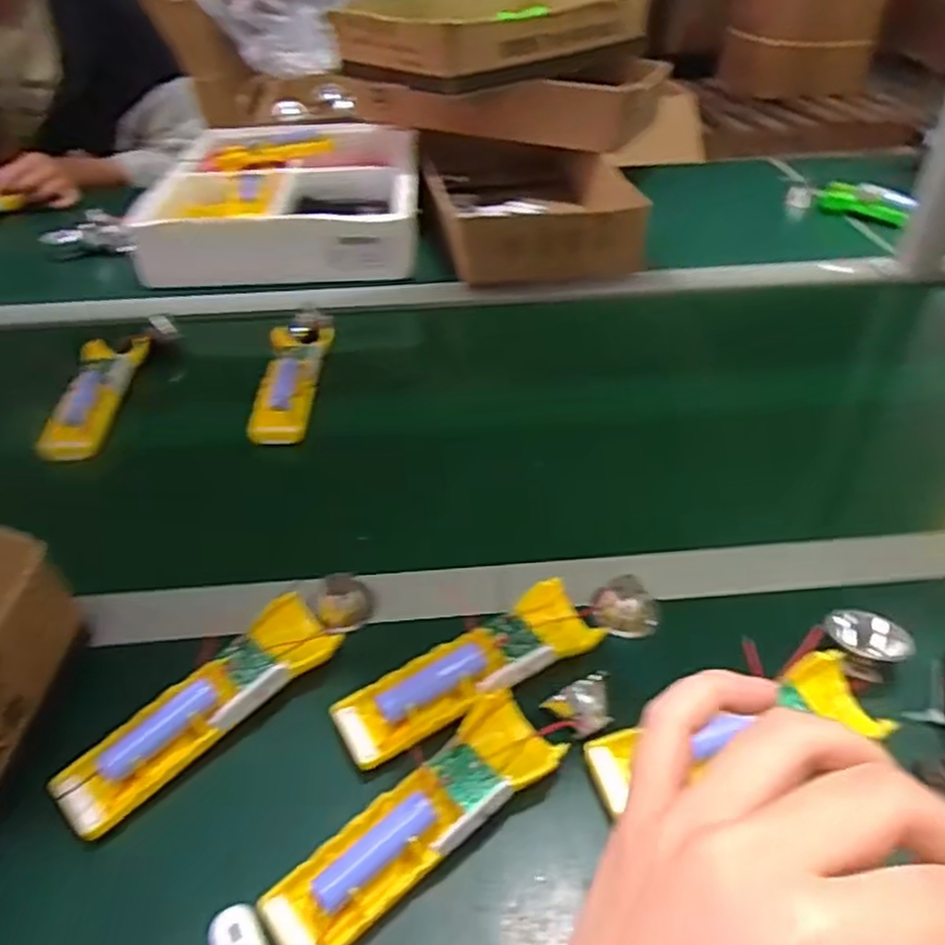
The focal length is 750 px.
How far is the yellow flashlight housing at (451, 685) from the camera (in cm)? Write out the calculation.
Endpoints: (340, 737), (576, 607)
Actual size ≈ 15.9 cm
Apparent size = √((576 - 340)² + (737 - 607)²) = 269 px
Distance from the camera = focal length · actual size / apparent size = 750 · 15.9 / 269 = 44.3 cm
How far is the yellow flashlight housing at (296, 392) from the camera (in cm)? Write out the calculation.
Endpoints: (304, 326), (274, 445)
Actual size ≈ 11.5 cm
Apparent size = √((304 - 274)² + (445 - 326)²) = 123 px
Distance from the camera = focal length · actual size / apparent size = 750 · 11.5 / 123 = 70.1 cm
